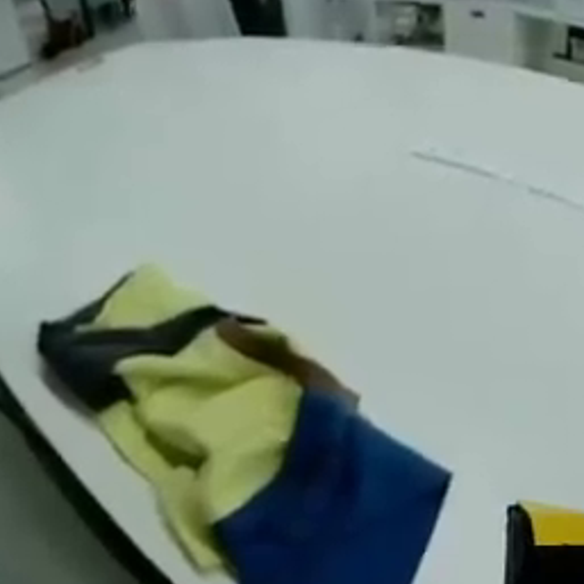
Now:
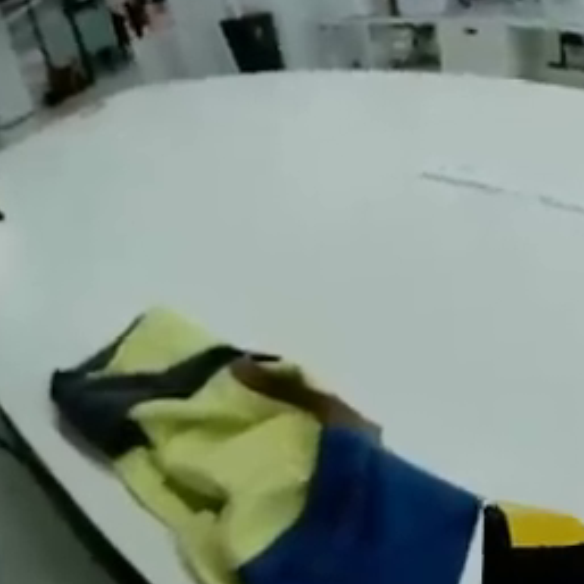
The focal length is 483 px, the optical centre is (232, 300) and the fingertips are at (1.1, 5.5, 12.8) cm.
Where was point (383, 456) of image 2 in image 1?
[360, 425]
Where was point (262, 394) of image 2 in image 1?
[246, 355]
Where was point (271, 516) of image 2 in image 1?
[249, 475]
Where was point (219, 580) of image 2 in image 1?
[194, 535]
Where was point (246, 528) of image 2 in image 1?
[224, 485]
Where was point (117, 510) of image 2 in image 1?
[99, 463]
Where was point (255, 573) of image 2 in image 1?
[231, 529]
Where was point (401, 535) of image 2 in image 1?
[374, 504]
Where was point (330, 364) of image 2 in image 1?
[314, 331]
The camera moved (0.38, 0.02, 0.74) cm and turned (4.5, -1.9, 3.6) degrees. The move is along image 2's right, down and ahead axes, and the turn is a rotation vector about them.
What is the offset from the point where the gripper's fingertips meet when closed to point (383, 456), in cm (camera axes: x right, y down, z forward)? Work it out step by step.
Match in image 1: (360, 425)
Lens distortion: too large to triangulate
Depth ≈ 26.0 cm
Right of the camera ≈ 8.7 cm
Down from the camera ≈ 9.1 cm
From the fingertips = (right, down, depth) - fingertips = (8.7, 9.1, 26.0) - (1.1, 5.5, 12.8) = (7.6, 3.6, 13.2) cm
Between the fingers? no
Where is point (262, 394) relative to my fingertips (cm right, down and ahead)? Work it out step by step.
Match in image 1: (246, 355)
Lens distortion: small
Without the rotation = (246, 355) rotated by (-4.5, 1.9, -3.6) degrees = (267, 392)
Disparity in x = 267 - 262 = 5 px, too small to triangulate
Depth ≈ 32.9 cm
Right of the camera = (x - centre x) * depth / focal length = (262 - 232) * 32.9 / 483 = 2.0 cm
Down from the camera = (y - centre y) * depth / focal length = (394 - 300) * 32.9 / 483 = 6.4 cm
From the fingertips = (right, down, depth) - fingertips = (2.0, 6.4, 32.9) - (1.1, 5.5, 12.8) = (0.9, 0.9, 20.1) cm
Between the fingers? no
